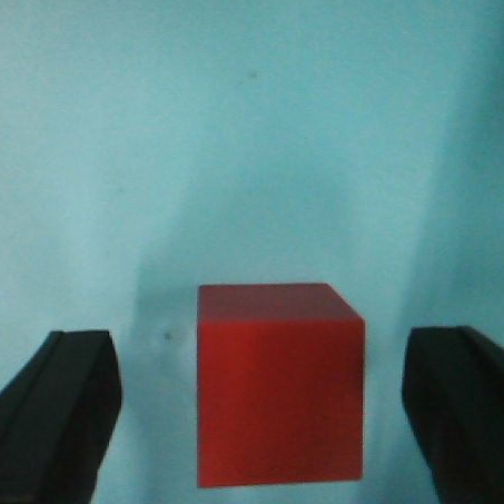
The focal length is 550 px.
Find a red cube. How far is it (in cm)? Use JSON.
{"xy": [282, 345], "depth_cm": 11.5}
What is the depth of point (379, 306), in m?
0.152
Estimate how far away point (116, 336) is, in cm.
14.5
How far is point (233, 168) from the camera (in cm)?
14.4
